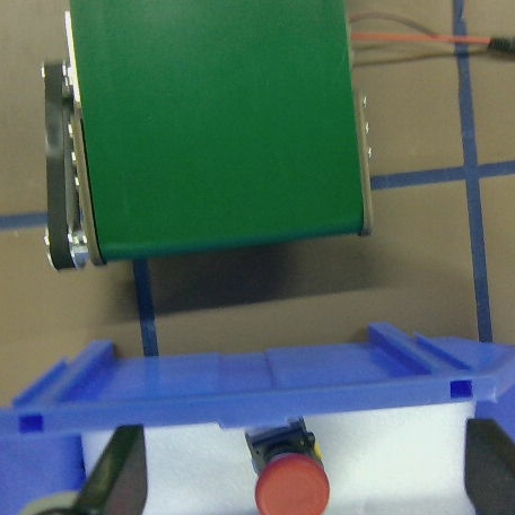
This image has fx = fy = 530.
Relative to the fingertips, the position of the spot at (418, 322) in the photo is higher.
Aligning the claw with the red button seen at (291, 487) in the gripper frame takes 0.3 cm to the right and 8.4 cm down.
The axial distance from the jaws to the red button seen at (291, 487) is 10.9 cm.
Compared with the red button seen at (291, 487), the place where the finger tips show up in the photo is higher.
